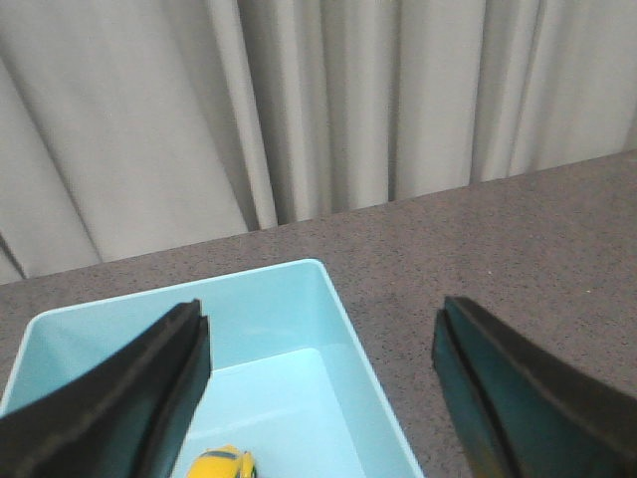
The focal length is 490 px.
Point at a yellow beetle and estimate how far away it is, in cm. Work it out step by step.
Position in the image: (226, 462)
Edge pixels: (195, 461), (253, 461)
Apparent size = 253 - 195 = 58 px
Actual size ≈ 4.1 cm
Distance from the camera = focal length × actual size / apparent size = 490 × 4.1 / 58 = 34.6 cm
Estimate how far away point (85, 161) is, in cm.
54.7
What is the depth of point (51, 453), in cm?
5.9
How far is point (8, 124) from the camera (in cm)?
48.7
